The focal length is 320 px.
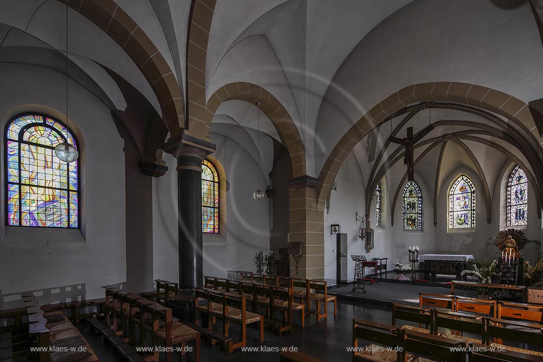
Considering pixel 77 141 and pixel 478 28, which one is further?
pixel 77 141

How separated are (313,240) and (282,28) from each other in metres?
5.60

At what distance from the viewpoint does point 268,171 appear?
40.8ft

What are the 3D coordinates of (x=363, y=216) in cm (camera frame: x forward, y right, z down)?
(1377, 397, 153)

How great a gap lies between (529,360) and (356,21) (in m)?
7.42

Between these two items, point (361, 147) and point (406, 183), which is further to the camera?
point (406, 183)

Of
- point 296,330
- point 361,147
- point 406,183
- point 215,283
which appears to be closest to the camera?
point 296,330

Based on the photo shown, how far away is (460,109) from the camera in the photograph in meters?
9.98

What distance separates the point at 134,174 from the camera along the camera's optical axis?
330 inches

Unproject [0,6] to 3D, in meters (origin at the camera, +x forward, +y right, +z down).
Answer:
(4.87, -4.13, -2.66)

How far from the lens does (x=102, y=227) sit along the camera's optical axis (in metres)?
7.63

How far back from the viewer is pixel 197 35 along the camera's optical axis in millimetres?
5566

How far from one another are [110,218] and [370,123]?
7016 millimetres

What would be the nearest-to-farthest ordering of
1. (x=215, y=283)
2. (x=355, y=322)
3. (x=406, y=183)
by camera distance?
1. (x=355, y=322)
2. (x=215, y=283)
3. (x=406, y=183)

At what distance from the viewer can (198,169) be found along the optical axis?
19.4 ft

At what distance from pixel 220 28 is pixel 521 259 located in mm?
8748

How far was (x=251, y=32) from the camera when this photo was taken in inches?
267

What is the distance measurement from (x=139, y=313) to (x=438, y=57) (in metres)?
7.59

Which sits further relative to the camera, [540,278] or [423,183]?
[423,183]

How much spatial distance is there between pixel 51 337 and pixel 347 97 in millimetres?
7904

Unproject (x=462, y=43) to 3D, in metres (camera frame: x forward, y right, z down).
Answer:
(6.55, 3.91, -2.83)

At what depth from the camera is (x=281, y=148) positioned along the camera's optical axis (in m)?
12.0

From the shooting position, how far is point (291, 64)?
8039 millimetres
